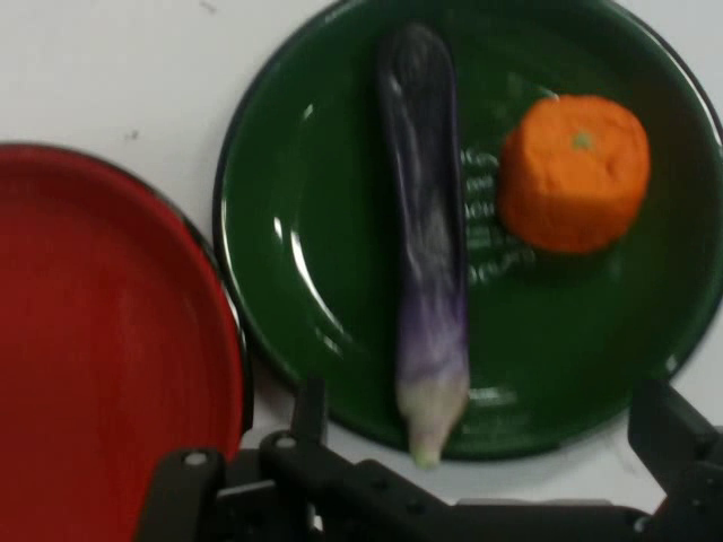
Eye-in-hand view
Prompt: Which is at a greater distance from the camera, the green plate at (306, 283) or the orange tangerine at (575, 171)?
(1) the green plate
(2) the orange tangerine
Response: 1

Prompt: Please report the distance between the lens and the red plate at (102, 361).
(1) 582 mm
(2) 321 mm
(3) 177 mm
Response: 2

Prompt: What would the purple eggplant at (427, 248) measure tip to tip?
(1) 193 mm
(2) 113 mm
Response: 1

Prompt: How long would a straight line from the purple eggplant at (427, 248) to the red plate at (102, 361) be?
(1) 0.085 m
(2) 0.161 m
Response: 2

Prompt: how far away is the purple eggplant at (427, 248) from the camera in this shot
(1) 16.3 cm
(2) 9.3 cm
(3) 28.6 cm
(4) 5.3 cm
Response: 3

